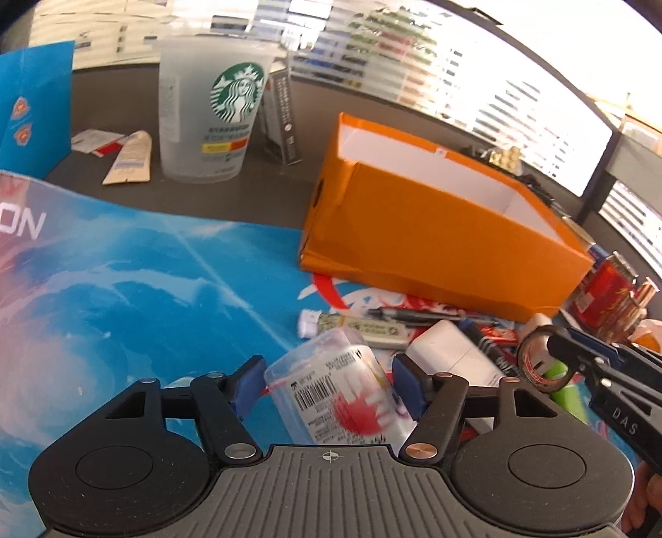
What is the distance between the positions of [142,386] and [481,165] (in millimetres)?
446

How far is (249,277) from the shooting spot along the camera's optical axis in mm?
240

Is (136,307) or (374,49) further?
(374,49)

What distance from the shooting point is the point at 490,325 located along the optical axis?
26.9 cm

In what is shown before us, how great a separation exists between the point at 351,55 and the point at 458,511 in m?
0.54

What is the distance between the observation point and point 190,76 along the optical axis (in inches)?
9.35

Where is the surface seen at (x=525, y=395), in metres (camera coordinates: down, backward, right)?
(0.034, -0.077, 0.059)

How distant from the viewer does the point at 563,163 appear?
1.658ft

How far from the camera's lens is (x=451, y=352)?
21.2cm

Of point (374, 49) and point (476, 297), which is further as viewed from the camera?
point (374, 49)

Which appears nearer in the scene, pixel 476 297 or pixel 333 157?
pixel 333 157

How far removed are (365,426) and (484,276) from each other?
0.20m

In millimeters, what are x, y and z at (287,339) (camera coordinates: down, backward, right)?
(36, -207, -31)

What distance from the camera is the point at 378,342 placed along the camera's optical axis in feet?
0.71

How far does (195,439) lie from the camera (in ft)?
0.44

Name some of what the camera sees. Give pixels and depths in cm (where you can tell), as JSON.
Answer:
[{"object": "white adapter", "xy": [453, 352], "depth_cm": 21.3}, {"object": "frosted cup", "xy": [211, 112], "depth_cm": 27.4}, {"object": "blue printed mat", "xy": [124, 298], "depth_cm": 18.6}, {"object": "worktop", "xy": [265, 190], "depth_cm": 36.0}, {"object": "clear plastic container", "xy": [331, 393]}]

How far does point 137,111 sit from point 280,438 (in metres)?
0.56

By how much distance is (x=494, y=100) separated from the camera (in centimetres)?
43.2
